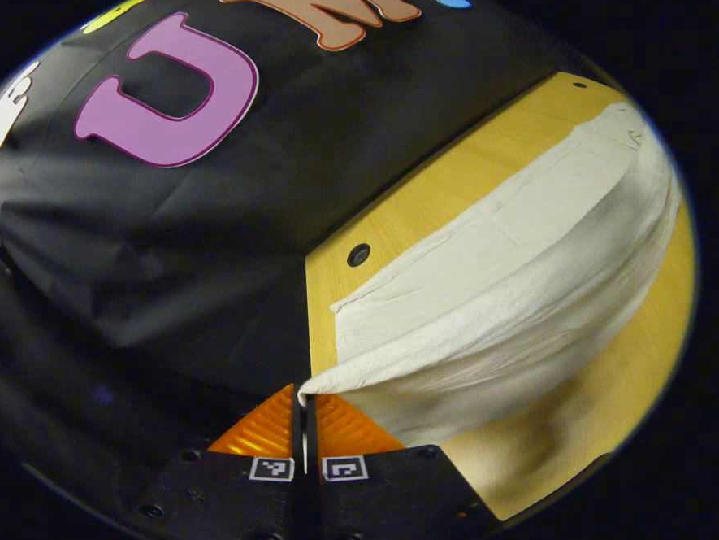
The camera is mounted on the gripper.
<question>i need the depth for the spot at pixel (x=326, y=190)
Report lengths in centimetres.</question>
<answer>48.8cm, roughly.</answer>
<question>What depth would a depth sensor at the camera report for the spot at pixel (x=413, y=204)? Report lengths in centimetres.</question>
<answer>48.1cm, roughly.</answer>
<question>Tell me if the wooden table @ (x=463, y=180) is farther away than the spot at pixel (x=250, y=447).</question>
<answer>Yes</answer>
